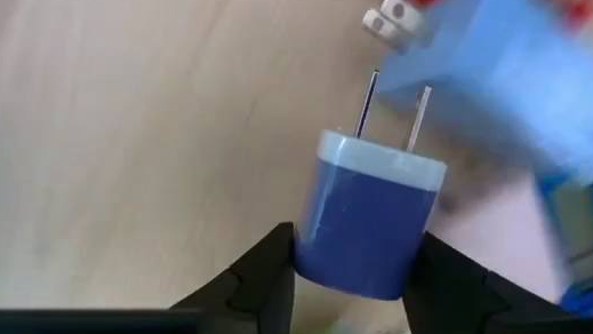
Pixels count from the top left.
deeper object, the surface at 570,192 vs the surface at 33,28 = surface at 570,192
true distance the surface at 529,301 to the surface at 151,47 (metres) = 0.117
distance between the surface at 104,166 and the surface at 33,28 (metres) = 0.043
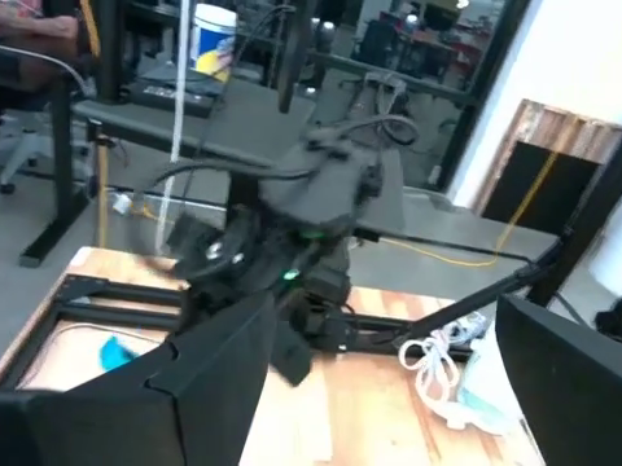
deeper object, the surface at 100,192 vs the surface at 575,286 = surface at 575,286
true distance the surface at 100,192 to the surface at 569,421 (metres) = 2.474
distance between the surface at 451,91 and the surface at 109,212 (metres) = 2.779
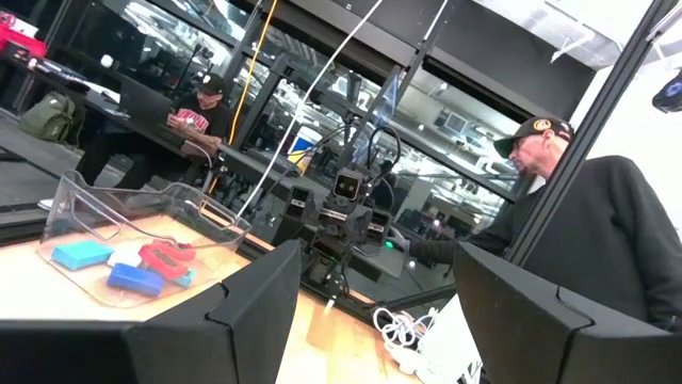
deeper object, the surface at 245,262 vs the surface at 224,131 = surface at 224,131
true distance the surface at 195,282 to the surface at 308,335 (metres) = 0.207
distance between the surface at 90,22 and the surface at 512,281 (metres) = 4.554
